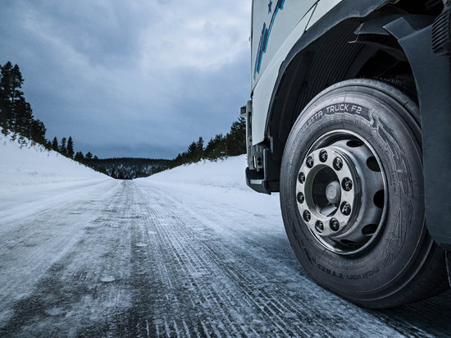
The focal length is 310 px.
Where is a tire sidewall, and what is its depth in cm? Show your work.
Location: (398, 184)
Endpoints: (353, 86), (367, 298)
Apparent size = √((367 − 353)² + (298 − 86)²) = 212 px
Physical size ≈ 100.0 cm
Distance from the camera = focal length × physical size / apparent size = 310 × 100.0 / 212 = 146.2 cm
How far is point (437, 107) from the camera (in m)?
1.37
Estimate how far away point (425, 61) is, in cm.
138.2
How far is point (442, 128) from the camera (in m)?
1.37
